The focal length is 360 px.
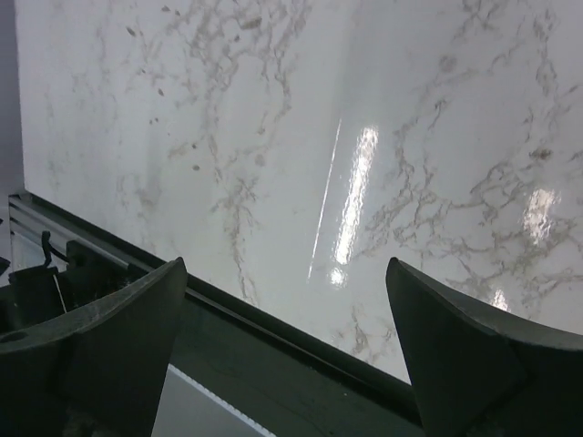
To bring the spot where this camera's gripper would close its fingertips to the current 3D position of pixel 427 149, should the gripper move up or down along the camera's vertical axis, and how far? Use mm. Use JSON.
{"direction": "up", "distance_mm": 78}

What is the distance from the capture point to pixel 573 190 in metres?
0.248

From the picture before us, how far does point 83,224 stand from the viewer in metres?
0.574

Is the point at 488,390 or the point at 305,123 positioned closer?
the point at 488,390

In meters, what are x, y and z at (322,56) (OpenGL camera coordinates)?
(0.030, 0.148, -0.322)

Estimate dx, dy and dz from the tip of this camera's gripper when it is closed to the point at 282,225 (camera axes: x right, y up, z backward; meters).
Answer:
(-0.005, 0.014, -0.228)

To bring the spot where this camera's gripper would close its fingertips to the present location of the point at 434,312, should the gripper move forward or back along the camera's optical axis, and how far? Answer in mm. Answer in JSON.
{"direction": "back", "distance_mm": 48}

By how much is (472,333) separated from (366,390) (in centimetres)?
32.1

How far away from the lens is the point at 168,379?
0.525 m

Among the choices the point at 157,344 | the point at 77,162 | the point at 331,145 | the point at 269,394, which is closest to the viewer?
the point at 157,344

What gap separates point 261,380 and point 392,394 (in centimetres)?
15.6

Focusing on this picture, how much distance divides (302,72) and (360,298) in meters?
0.223

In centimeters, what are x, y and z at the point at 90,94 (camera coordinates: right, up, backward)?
(-28.5, 17.9, -50.5)

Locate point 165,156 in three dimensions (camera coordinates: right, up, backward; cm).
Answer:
(-15.7, 8.0, -44.9)

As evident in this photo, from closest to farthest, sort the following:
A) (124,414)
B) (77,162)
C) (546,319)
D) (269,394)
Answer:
(124,414) → (546,319) → (269,394) → (77,162)

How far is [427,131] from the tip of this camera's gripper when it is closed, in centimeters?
20.3

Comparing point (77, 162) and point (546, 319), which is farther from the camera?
point (77, 162)

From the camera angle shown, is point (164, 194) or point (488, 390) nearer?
point (488, 390)

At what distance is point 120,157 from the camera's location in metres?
0.494

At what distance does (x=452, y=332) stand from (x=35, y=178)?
0.735 m

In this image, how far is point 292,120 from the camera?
349mm

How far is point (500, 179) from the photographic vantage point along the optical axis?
0.269 m

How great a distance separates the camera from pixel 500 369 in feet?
0.230

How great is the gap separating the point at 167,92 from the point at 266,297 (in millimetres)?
272

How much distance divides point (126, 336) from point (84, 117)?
0.531 m

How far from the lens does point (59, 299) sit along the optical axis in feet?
1.525

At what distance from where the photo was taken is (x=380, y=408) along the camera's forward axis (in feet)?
1.162
